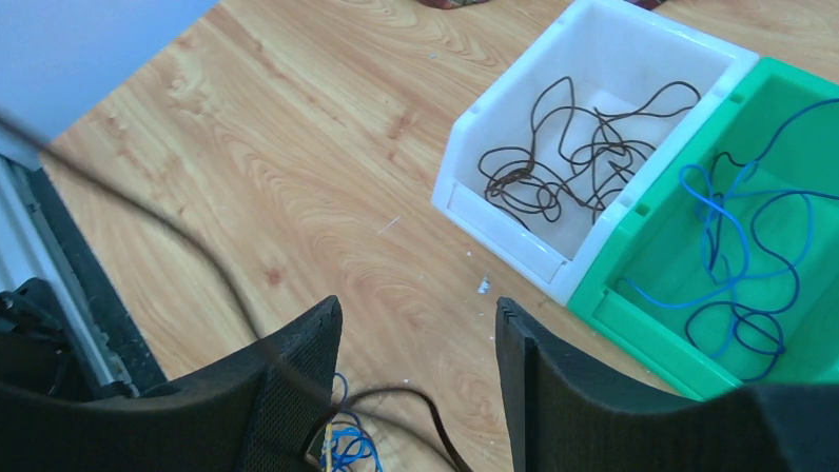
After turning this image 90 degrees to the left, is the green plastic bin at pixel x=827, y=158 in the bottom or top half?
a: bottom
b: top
b: top
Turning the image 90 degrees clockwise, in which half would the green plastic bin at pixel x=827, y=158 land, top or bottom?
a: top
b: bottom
b: bottom
